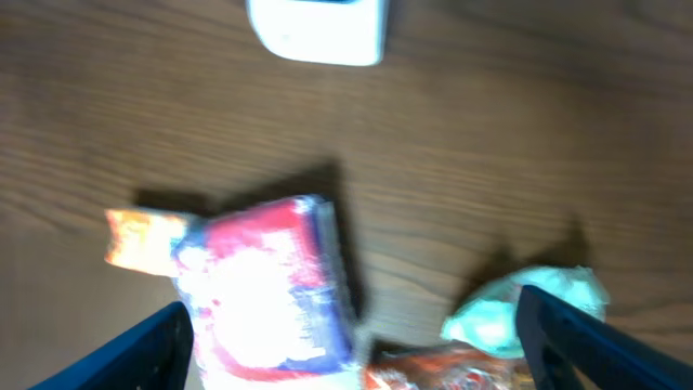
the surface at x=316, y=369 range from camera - 26 centimetres
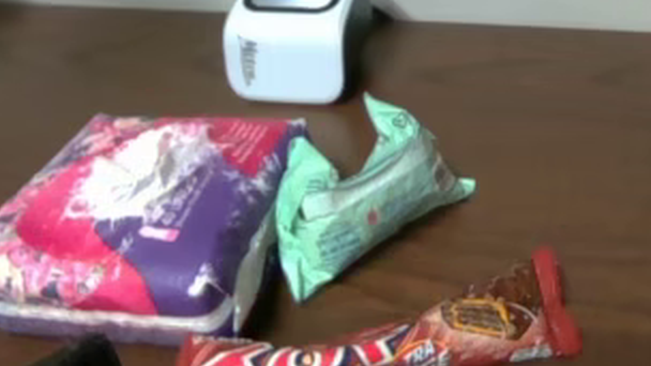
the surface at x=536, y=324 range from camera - 30 centimetres
